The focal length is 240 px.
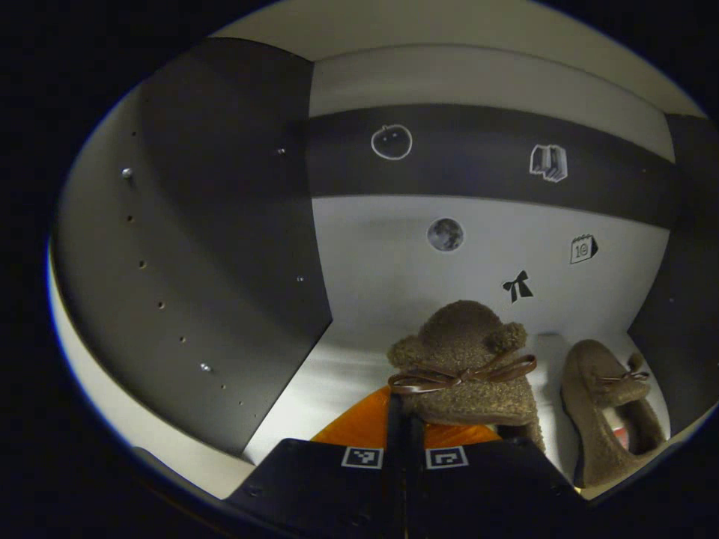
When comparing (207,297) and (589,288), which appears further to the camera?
(589,288)

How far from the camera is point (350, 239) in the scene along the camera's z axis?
27.9 centimetres

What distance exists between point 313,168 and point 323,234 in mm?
93

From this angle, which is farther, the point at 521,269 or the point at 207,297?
the point at 521,269

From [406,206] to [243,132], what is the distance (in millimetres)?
183

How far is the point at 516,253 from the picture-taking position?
216 millimetres

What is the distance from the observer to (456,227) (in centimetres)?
22.9

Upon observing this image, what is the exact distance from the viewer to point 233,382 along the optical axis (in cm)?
16.9

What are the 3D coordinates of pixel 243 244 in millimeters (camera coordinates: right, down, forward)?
(-101, -24, 190)

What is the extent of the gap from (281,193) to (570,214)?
0.304 m

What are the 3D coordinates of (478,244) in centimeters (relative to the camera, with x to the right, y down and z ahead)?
(12.3, -3.1, 22.8)

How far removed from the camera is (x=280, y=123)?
193 mm

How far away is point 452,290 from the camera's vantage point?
0.263 meters

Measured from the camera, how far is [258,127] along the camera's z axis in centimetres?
16.7

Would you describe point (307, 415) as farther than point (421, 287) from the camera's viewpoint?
No

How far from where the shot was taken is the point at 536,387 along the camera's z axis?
0.592 ft

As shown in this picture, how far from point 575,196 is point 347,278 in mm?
294
